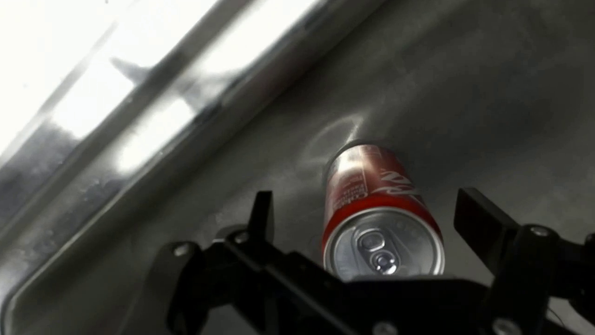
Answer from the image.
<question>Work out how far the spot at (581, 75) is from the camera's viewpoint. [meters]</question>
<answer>Roughly 0.214 meters.</answer>
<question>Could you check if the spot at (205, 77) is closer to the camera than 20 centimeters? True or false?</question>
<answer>true</answer>
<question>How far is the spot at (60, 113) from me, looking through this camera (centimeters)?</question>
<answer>About 12.3 centimeters from the camera.</answer>
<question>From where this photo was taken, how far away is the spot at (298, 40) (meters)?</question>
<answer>It's about 0.120 meters away.</answer>
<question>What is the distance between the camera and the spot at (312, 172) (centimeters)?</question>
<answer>I'd estimate 25.4 centimeters.</answer>
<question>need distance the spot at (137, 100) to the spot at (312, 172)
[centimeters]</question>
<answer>That's roughly 15.3 centimeters.</answer>
